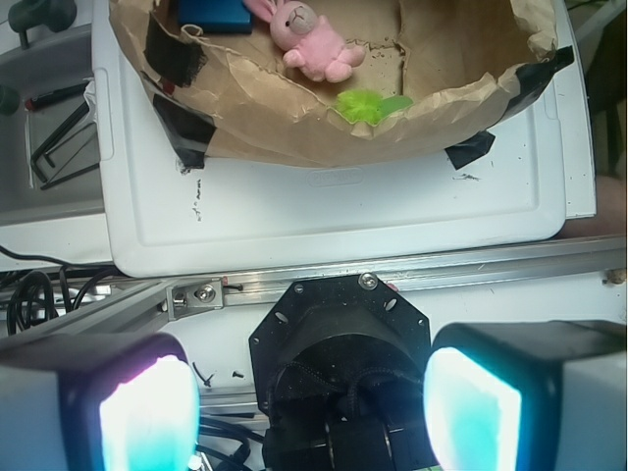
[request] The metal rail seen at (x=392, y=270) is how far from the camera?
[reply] 28.3 cm.
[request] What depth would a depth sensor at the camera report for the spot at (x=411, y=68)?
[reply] 27.4 cm.
